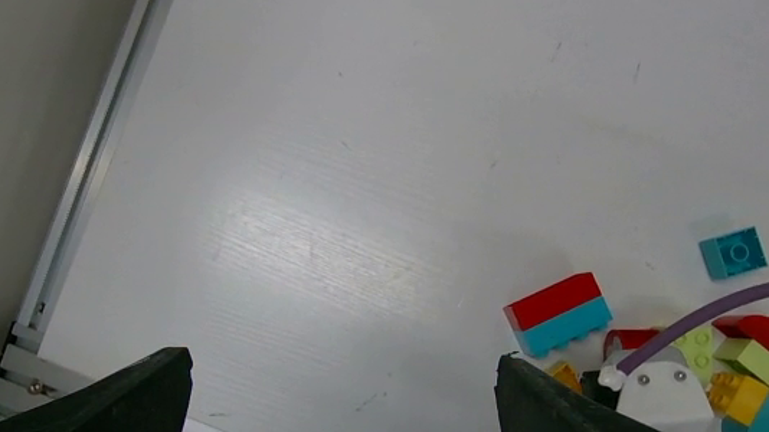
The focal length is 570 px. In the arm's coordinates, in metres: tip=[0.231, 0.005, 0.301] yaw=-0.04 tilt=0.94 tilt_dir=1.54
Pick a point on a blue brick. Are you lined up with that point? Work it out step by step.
Blue brick: at (732, 254)
Going straight down, the gripper lands at: (362, 345)
Error right in the picture ≈ 0.272 m
Error up in the picture ≈ 0.070 m
Picture right, in the arm's axes = (cos(yaw), sin(yaw)) = (cos(-0.04), sin(-0.04)) = (0.999, -0.040)
Picture up, in the arm's axes = (-sin(yaw), cos(yaw)) = (0.040, 0.999)
Move = error right × picture right + error up × picture up = 0.272 × (0.999, -0.040) + 0.070 × (0.040, 0.999) = (0.275, 0.059) m
Goal = tip + move = (0.231, 0.005) + (0.275, 0.059) = (0.506, 0.064) m
Length of the move = √(0.275² + 0.059²) = 0.281 m
Lined up (within 0.02 m)? 0.281 ≥ 0.02, so no
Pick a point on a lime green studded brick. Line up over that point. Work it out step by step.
Lime green studded brick: at (745, 354)
Going straight down, the gripper lands at: (362, 345)
Error right in the picture ≈ 0.273 m
Error up in the picture ≈ -0.004 m
Picture right, in the arm's axes = (cos(yaw), sin(yaw)) = (cos(-0.04), sin(-0.04)) = (0.999, -0.040)
Picture up, in the arm's axes = (-sin(yaw), cos(yaw)) = (0.040, 0.999)
Move = error right × picture right + error up × picture up = 0.273 × (0.999, -0.040) + (-0.004) × (0.040, 0.999) = (0.273, -0.015) m
Goal = tip + move = (0.231, 0.005) + (0.273, -0.015) = (0.504, -0.010) m
Length of the move = √(0.273² + (-0.015)²) = 0.273 m
Lined up before the move (within 0.02 m)? 0.273 ≥ 0.02, so no
